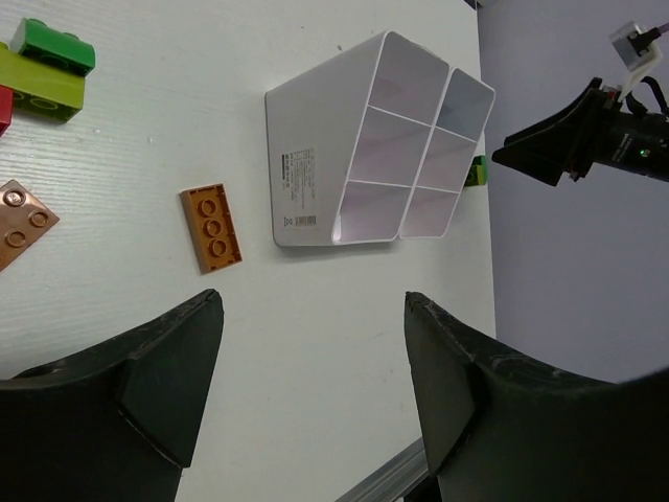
Side of the gripper the green brick @ [56, 49] is on (as seen in the image): left
To line up with the yellow-green brick @ [47, 91], the gripper should sidestep left.
